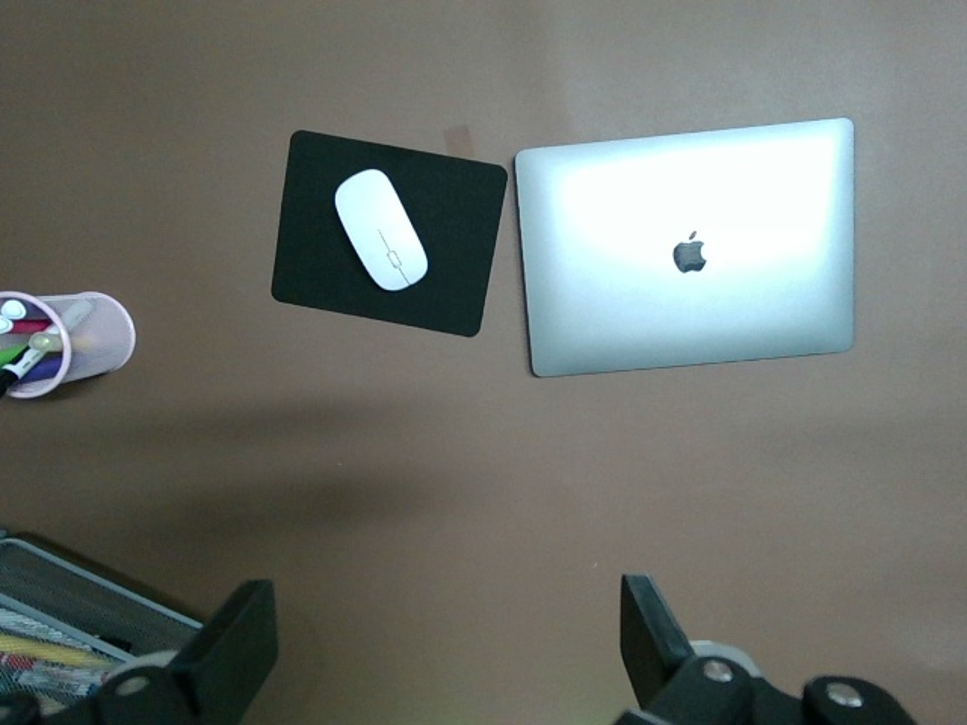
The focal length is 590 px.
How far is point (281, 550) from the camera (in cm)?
60.6
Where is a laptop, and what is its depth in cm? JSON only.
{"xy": [689, 248], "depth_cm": 53.7}
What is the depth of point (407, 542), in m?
0.600
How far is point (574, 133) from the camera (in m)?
0.532
